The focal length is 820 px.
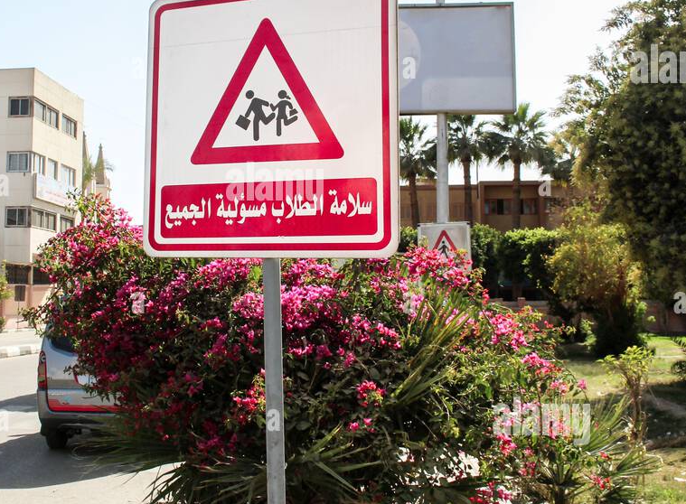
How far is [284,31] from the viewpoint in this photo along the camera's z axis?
2.22 meters

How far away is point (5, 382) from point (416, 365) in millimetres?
15369

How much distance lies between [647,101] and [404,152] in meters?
35.8

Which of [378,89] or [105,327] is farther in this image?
[105,327]

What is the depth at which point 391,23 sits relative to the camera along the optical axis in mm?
2178

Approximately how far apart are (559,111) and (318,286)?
40.9 feet

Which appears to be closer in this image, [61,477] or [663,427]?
[61,477]

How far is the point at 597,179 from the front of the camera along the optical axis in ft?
49.4

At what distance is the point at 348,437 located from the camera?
3.83m

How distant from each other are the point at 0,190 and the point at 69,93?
11.6 m

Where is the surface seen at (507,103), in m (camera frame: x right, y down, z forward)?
(2.29, -2.08, 11.58)

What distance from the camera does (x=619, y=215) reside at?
14.8 meters

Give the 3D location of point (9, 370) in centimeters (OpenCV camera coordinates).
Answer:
(-861, 308, 2052)

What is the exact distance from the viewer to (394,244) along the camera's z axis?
6.65ft

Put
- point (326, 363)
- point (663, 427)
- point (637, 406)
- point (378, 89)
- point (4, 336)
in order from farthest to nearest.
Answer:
point (4, 336) → point (663, 427) → point (637, 406) → point (326, 363) → point (378, 89)

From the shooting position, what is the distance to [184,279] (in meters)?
4.42

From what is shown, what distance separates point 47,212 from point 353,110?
2195 inches

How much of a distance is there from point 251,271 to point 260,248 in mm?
2384

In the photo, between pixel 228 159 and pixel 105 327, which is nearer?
pixel 228 159

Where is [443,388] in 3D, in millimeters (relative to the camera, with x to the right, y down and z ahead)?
(493, 678, 4124)

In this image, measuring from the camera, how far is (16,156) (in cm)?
5082

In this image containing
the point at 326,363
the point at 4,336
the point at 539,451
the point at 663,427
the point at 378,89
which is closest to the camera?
the point at 378,89

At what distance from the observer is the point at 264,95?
222 centimetres
